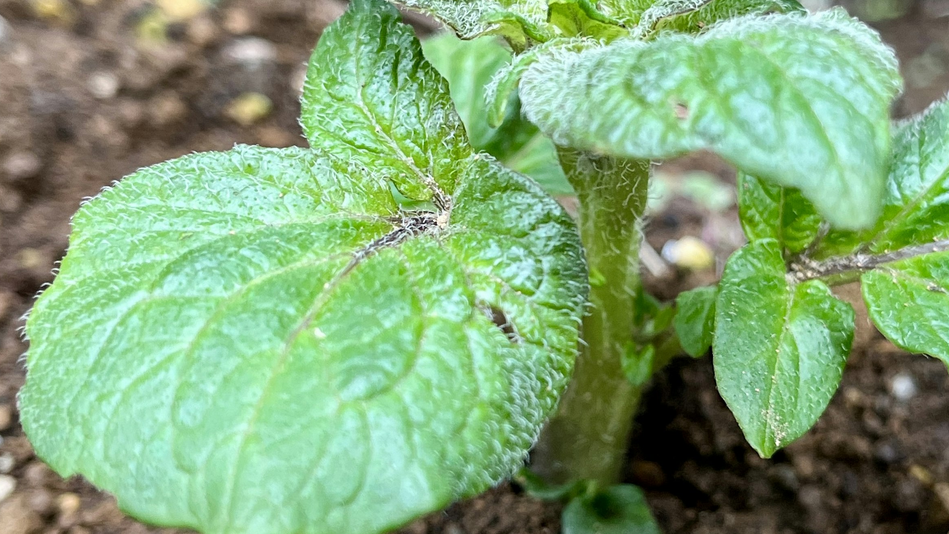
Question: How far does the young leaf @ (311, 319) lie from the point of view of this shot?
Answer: About 13.2 cm.

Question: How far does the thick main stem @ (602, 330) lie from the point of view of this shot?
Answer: About 16.3 cm.

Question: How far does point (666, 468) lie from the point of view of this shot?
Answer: About 19.0 cm.

